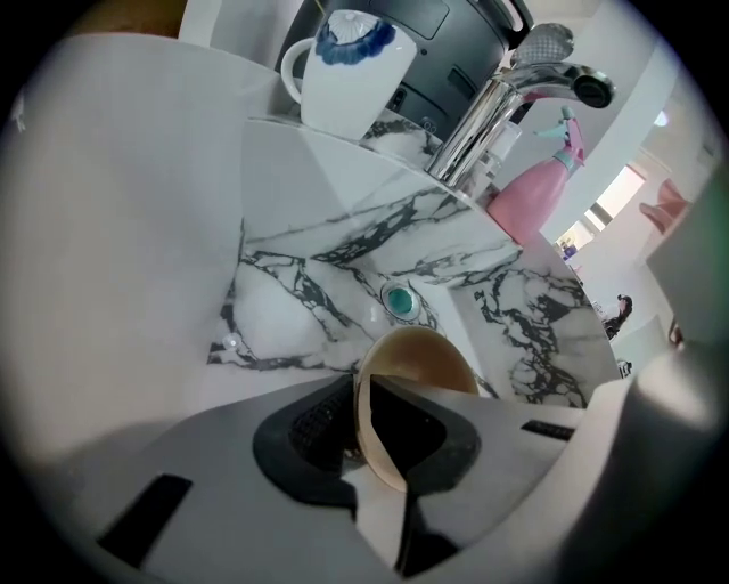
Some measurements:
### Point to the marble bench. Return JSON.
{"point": [301, 307]}

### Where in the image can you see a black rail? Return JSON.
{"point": null}

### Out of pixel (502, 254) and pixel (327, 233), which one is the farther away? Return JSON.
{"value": "pixel (502, 254)"}

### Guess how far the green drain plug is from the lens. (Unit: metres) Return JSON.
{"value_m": 0.225}

